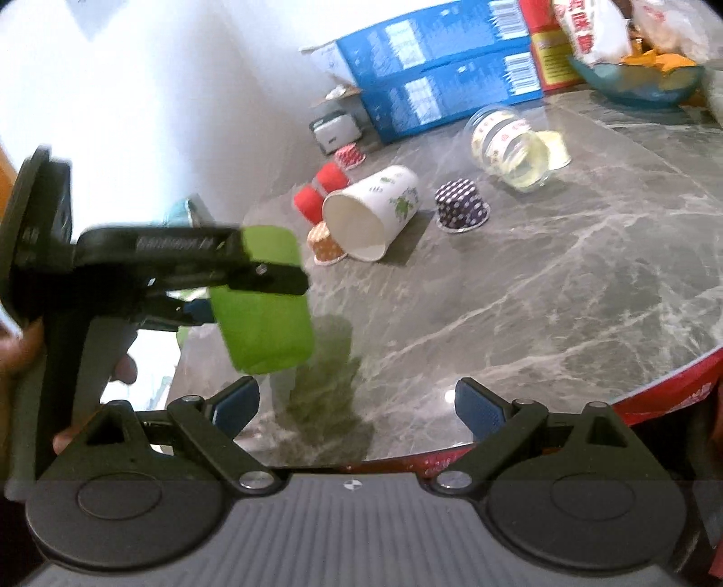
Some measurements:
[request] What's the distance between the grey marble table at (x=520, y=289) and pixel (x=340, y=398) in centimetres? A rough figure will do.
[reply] roughly 14cm
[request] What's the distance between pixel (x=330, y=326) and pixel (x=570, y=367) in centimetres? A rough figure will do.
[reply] roughly 18cm
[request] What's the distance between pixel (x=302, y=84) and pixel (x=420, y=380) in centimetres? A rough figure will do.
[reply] roughly 77cm
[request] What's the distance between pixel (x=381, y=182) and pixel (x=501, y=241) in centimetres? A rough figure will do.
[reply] roughly 12cm
